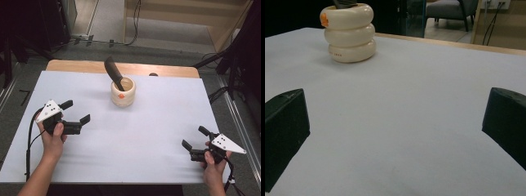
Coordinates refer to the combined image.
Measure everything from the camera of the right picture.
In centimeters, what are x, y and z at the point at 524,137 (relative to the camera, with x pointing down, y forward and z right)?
(1.5, 7.1, 5.0)

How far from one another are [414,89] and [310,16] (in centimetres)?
90.6

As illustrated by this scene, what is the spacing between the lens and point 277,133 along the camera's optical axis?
0.062 m

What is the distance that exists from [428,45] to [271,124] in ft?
1.377

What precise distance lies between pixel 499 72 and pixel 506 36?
1.272m

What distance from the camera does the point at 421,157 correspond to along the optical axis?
16.7 centimetres

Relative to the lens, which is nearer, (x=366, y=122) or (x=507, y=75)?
(x=366, y=122)

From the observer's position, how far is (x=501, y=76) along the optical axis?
28.9cm

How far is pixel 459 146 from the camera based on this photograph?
176 millimetres

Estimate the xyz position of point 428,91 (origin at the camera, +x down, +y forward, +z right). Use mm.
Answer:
(-10, 261, 47)

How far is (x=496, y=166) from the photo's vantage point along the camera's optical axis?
15.7 cm

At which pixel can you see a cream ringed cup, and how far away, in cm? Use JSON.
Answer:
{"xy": [349, 32], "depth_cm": 31.9}

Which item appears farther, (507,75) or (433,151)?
(507,75)

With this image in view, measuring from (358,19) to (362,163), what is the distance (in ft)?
0.829

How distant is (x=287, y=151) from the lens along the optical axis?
0.226 feet

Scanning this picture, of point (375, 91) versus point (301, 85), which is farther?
point (301, 85)

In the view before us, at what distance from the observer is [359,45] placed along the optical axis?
34.0 centimetres

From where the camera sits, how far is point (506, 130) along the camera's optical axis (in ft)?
0.262
